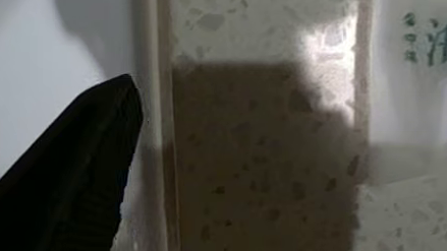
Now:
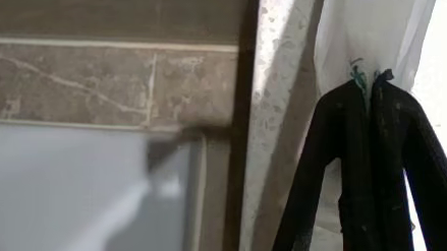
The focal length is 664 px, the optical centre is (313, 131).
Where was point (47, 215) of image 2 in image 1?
out of view
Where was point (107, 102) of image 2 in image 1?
out of view
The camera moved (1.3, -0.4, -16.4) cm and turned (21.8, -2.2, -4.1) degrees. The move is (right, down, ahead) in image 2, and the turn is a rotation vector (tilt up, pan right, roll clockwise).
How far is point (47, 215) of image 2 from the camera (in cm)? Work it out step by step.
In image 1: out of view, so can't triangulate
Estimated depth ≈ 62.2 cm
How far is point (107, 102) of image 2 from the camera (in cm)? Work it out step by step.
In image 1: out of view, so can't triangulate
Estimated depth ≈ 70.8 cm
